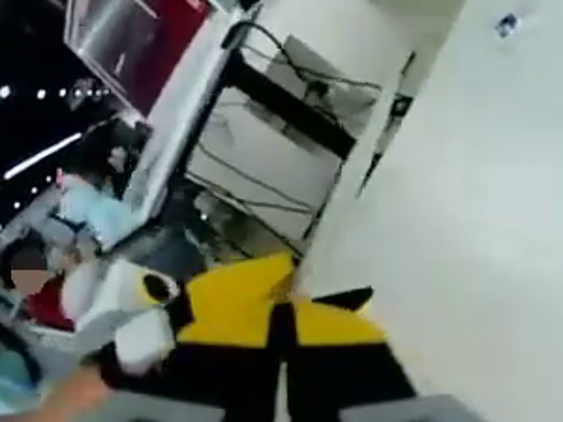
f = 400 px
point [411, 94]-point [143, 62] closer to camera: point [143, 62]
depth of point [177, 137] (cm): 33.2
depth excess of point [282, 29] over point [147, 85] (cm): 106.6
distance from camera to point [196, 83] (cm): 35.6
